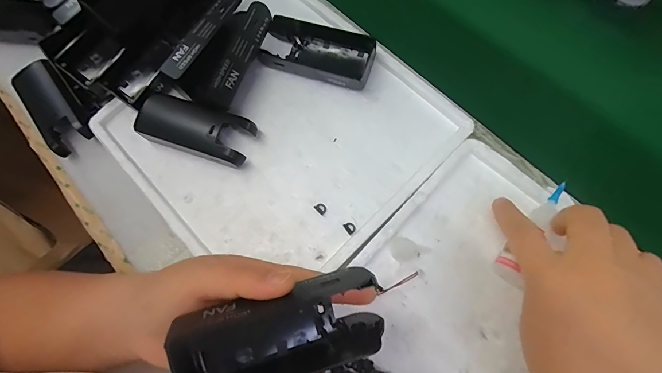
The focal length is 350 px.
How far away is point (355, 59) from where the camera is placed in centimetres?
34.6

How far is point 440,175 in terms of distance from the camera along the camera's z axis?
30.3 cm

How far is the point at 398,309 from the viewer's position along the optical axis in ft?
0.91

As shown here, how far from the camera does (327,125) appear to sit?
0.33m

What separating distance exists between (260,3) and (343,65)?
3.75 inches

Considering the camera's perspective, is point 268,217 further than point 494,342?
Yes

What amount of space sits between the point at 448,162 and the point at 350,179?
86mm

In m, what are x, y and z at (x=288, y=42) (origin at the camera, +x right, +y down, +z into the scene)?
(-0.042, -0.143, 0.352)

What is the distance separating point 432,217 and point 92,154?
33.4 centimetres

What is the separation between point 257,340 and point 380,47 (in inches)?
10.59

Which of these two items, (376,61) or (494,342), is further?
(376,61)

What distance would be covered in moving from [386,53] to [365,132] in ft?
0.26

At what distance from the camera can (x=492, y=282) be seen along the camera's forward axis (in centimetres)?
27.8

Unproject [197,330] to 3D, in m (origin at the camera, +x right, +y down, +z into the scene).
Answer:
(-0.071, 0.077, 0.188)

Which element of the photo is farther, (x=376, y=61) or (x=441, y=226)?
(x=376, y=61)

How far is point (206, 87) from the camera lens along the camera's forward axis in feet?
1.01

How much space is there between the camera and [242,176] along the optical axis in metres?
0.32

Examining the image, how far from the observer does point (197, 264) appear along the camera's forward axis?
206mm

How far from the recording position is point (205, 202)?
1.039 feet

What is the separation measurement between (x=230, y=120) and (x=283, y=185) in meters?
0.07

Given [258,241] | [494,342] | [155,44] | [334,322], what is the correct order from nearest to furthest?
[334,322]
[494,342]
[258,241]
[155,44]

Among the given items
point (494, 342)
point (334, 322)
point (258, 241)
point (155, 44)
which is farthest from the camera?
point (155, 44)

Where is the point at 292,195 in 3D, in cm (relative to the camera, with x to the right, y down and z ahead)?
(-3.4, 0.8, 31.4)
